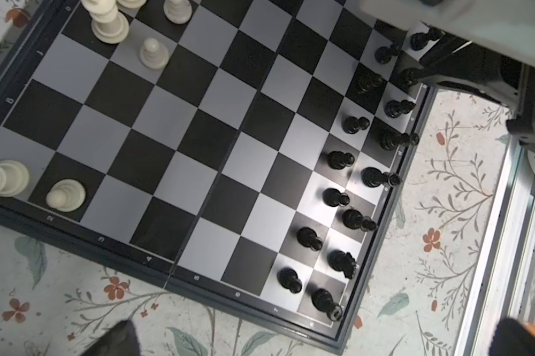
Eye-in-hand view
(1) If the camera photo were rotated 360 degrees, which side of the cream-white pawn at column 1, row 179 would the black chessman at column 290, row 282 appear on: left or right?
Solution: right
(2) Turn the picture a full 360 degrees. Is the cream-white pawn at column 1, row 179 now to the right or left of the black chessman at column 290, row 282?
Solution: left
